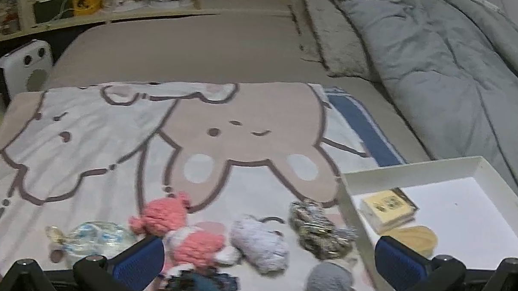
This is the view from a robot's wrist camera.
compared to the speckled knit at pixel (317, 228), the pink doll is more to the left in this shot.
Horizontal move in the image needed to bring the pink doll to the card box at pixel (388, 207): right.
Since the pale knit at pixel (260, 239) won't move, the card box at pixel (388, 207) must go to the left in the image to meet it.
